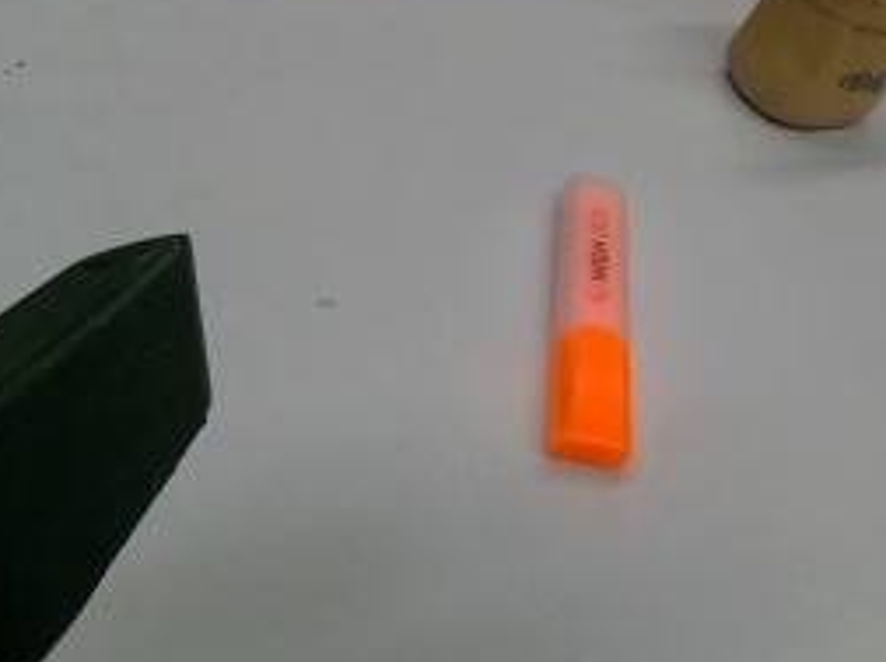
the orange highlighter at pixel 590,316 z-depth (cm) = 24.5
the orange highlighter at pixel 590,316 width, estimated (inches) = 0.9
